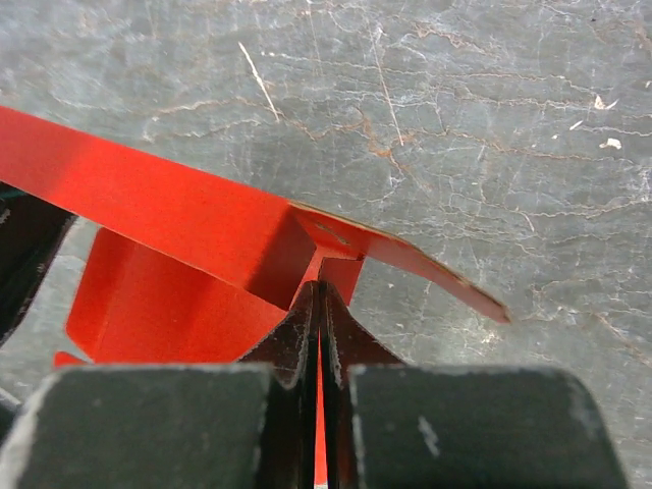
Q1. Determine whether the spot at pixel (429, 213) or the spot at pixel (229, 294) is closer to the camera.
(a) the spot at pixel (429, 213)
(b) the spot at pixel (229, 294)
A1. b

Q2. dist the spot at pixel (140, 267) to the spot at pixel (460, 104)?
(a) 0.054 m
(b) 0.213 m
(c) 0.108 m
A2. b

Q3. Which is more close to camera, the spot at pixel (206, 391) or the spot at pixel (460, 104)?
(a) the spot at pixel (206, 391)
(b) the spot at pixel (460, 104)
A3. a

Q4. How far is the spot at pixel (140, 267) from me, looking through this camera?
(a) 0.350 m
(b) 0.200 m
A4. b

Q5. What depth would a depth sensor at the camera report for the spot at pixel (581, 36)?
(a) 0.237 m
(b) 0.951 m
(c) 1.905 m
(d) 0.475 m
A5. a

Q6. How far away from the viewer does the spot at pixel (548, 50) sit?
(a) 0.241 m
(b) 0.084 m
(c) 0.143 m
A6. a

